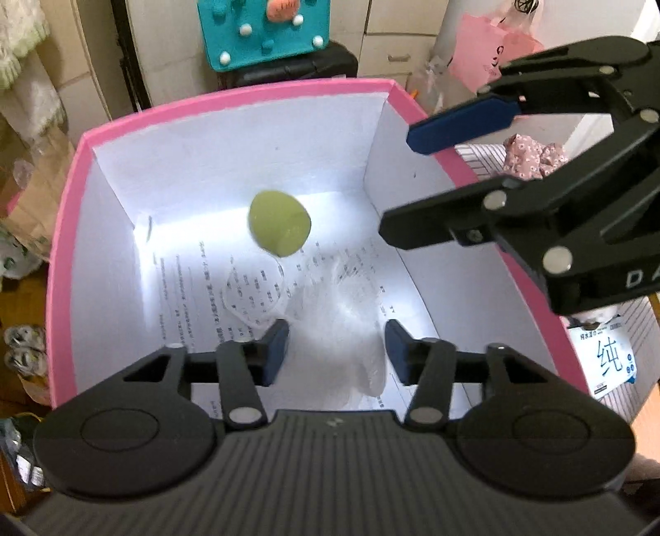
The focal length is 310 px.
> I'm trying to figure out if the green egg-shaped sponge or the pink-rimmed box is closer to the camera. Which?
The pink-rimmed box.
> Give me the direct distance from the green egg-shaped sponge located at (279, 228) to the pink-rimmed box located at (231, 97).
Approximately 92 mm.
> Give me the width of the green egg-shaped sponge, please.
Approximately 45 mm.
